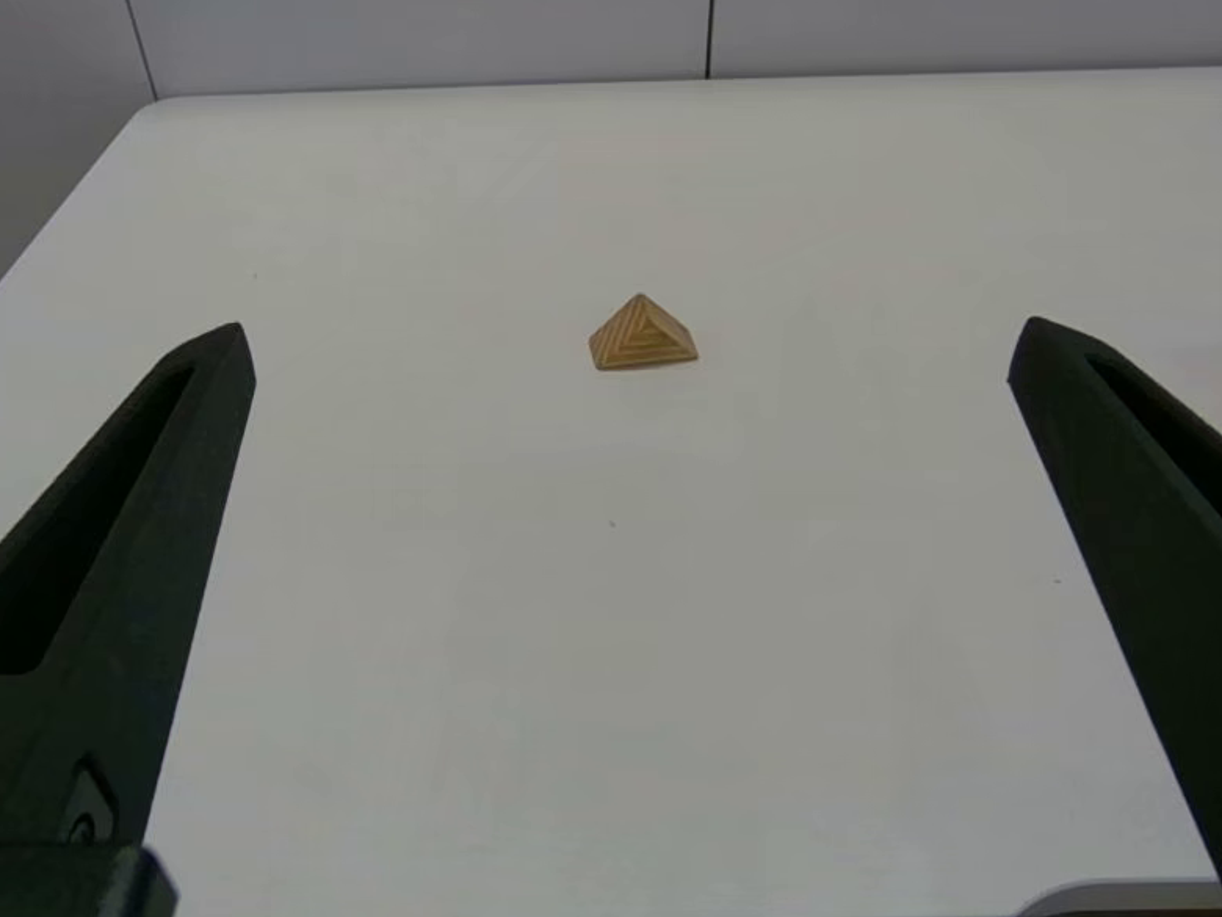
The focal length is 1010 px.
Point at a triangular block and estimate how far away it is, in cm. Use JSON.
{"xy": [638, 340], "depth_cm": 46.1}
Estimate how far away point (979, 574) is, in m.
0.367
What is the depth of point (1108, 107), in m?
0.663
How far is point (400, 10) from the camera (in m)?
0.687
